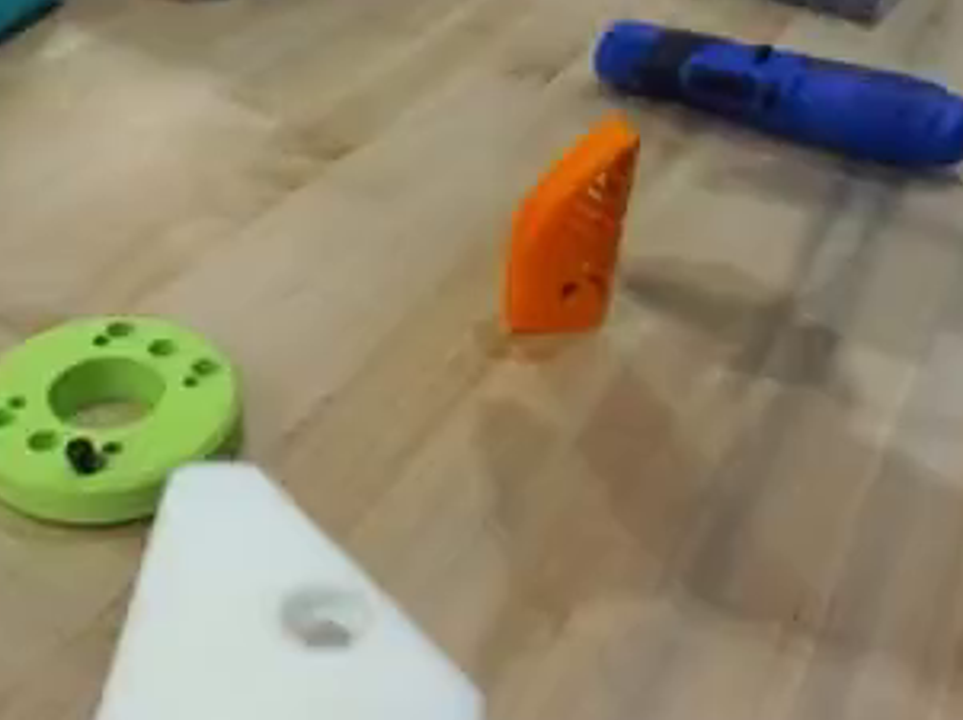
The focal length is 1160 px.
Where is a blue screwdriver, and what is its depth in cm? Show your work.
Location: (791, 91)
Opposite edges: (791, 141), (808, 57)
Span in pixels = sqrt((808 - 791)**2 + (141 - 57)**2) = 86 px
Actual span ~ 4.4 cm
Distance from the camera = focal length * actual span / span in pixels = 1160 * 4.4 / 86 = 59.3 cm
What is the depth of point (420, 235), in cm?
52.6
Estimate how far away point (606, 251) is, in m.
0.46
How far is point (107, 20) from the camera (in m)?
0.68
